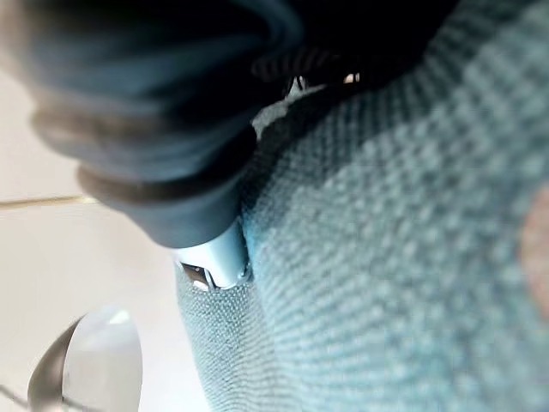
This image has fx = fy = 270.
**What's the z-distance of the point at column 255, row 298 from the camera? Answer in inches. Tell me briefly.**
I'd say 4.0 in.

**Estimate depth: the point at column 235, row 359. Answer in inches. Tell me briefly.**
I'd say 4.9 in.

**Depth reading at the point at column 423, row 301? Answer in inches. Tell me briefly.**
Roughly 2.0 in.

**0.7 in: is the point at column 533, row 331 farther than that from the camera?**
yes

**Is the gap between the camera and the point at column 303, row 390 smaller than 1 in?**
no

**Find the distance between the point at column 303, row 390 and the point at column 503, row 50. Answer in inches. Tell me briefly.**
I'd say 3.4 in.

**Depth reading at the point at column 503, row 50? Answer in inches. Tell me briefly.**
The point at column 503, row 50 sits about 1.4 in away.

